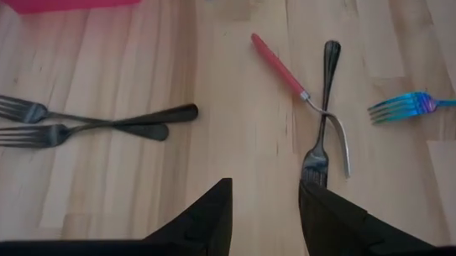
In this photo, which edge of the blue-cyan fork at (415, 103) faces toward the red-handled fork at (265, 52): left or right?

left

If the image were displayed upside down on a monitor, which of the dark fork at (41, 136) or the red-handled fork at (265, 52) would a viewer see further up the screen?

the dark fork

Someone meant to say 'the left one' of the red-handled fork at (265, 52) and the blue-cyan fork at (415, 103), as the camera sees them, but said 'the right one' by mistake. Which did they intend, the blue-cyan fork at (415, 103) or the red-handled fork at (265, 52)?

the red-handled fork

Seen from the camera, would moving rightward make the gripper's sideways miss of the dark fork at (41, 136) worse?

yes

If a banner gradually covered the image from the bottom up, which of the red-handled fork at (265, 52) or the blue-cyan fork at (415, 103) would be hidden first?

the blue-cyan fork

